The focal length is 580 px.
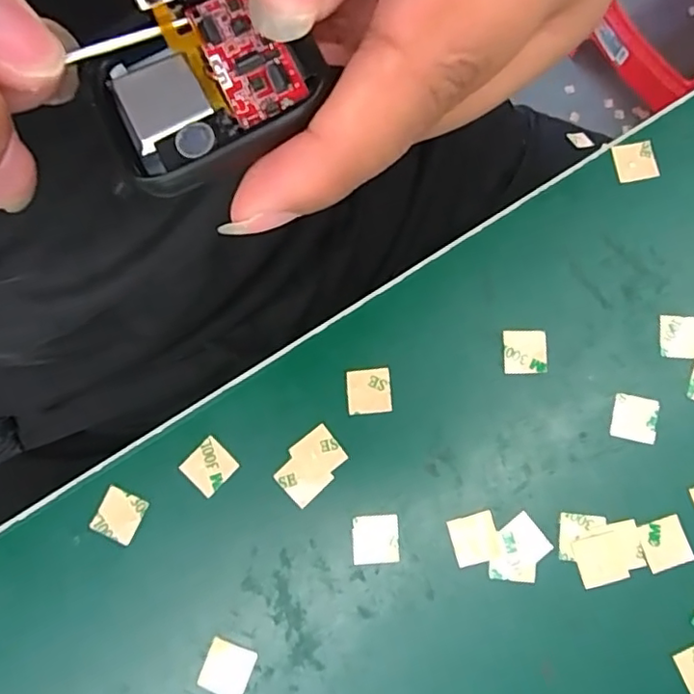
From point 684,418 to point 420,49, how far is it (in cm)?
16.1

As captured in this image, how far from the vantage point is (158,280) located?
21.4 centimetres

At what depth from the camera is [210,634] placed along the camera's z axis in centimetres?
20.1

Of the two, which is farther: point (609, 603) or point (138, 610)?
point (138, 610)

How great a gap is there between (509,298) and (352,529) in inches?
3.87

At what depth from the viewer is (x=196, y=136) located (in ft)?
0.367

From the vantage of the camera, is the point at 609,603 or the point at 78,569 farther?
the point at 78,569

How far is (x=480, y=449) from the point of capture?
0.201m

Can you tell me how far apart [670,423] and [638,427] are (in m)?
0.011

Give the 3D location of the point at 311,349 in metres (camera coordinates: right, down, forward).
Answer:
(-0.012, 0.001, 0.216)

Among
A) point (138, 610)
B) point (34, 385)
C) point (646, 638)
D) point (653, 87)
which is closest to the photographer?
point (646, 638)

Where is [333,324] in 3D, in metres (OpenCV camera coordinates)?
(-0.004, -0.008, 0.217)

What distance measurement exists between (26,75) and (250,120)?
0.037 metres

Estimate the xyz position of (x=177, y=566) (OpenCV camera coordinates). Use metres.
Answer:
(-0.056, 0.074, 0.207)

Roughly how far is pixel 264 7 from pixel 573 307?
0.145m

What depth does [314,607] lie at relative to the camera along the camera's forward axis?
7.79 inches

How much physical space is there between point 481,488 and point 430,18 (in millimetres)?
150

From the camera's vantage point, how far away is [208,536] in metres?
0.207

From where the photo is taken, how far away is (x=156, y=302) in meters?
0.223

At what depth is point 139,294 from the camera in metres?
0.217

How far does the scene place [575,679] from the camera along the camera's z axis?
18.3 centimetres

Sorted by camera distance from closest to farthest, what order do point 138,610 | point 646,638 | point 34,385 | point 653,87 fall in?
1. point 646,638
2. point 138,610
3. point 34,385
4. point 653,87
